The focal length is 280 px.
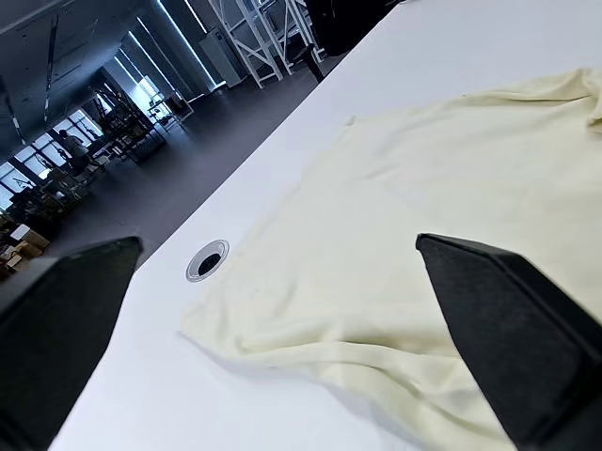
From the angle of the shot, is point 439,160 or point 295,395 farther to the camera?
point 439,160

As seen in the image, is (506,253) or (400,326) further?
(400,326)

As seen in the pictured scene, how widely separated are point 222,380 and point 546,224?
235 mm

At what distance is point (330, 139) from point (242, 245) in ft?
0.748

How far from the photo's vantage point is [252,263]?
1.006 feet

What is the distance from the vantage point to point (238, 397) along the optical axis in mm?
191

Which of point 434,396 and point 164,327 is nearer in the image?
point 434,396

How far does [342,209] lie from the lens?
0.292 meters

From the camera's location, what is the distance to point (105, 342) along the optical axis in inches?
3.08

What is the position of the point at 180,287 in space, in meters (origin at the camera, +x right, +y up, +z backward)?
(-0.149, -0.063, -0.356)

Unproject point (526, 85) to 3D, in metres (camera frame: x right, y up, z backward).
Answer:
(0.213, 0.143, -0.266)

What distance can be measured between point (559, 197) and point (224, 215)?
397 millimetres

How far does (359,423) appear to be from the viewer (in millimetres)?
142

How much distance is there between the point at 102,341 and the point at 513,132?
305 millimetres

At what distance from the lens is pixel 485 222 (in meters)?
0.190

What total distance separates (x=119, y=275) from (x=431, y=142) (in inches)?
11.87

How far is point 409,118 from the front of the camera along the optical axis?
356mm

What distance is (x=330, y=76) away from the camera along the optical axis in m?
0.697

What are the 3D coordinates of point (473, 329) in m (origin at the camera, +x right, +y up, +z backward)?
(0.043, -0.023, -0.071)

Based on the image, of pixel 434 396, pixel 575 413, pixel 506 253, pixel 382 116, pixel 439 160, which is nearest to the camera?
pixel 575 413

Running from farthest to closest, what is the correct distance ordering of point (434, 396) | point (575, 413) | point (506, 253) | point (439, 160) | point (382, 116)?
point (382, 116) → point (439, 160) → point (434, 396) → point (506, 253) → point (575, 413)

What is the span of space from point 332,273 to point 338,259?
0.049 feet

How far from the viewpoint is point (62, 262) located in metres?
0.063
